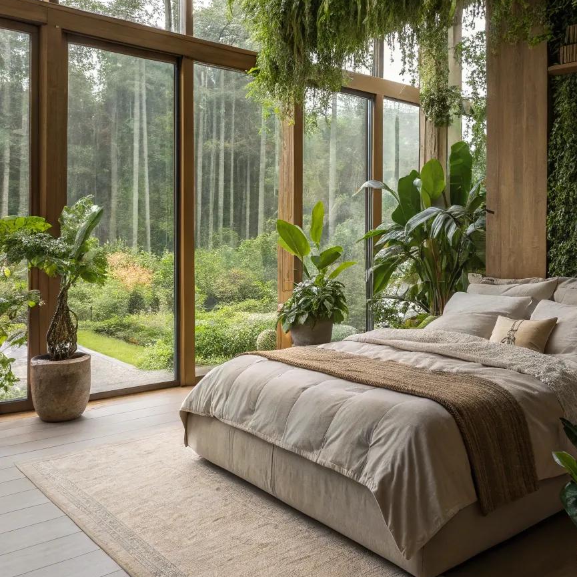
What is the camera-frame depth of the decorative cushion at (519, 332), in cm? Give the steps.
Opposite edges: (495, 324), (550, 335)
Physical span across the view ≈ 32.0 cm
Span in the image = √((550 - 495)² + (335 - 324)²) = 56 px
Focal length ≈ 670 px
Depth = focal length · physical span / span in the image = 670 · 32.0 / 56 = 382.9 cm
